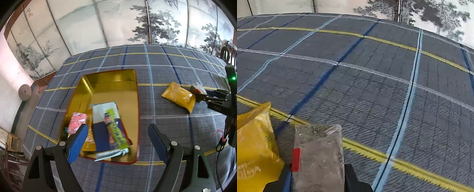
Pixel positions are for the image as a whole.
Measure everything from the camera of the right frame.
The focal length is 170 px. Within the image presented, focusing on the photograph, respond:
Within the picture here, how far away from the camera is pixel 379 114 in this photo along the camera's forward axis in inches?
6.66

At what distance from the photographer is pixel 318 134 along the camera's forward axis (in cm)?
11.3

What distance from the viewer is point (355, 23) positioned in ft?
1.20

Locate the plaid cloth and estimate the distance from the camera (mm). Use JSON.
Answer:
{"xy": [403, 98], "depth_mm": 189}

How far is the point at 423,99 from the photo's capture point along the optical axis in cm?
19.0

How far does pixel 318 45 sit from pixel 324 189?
9.46 inches

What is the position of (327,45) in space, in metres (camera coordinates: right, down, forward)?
(-0.044, -0.086, 0.275)

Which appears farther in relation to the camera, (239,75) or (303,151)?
(239,75)

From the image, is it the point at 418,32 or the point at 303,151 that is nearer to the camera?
the point at 303,151

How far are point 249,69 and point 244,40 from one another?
6.40 inches

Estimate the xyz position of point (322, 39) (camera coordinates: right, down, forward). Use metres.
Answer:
(-0.055, -0.104, 0.295)

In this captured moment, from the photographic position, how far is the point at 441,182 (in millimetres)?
119

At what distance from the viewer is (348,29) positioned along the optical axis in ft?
1.09

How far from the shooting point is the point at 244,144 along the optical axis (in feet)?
0.37

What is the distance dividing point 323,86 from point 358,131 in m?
0.07

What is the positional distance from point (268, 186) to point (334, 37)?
278 millimetres

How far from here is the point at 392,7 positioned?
0.75m

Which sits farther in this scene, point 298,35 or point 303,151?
point 298,35
